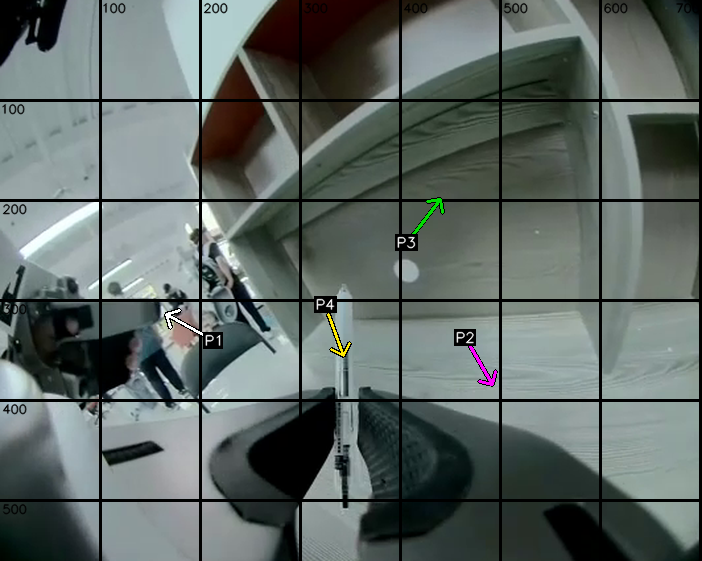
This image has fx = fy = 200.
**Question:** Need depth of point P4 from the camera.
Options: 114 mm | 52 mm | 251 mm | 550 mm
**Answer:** 114 mm

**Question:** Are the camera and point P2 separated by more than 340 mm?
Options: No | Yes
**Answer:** No

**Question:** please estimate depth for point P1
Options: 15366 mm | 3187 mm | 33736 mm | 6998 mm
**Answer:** 3187 mm

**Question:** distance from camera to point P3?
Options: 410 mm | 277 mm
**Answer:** 277 mm

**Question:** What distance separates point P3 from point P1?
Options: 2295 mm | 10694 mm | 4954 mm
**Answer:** 4954 mm

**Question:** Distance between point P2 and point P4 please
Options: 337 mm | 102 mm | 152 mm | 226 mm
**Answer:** 226 mm

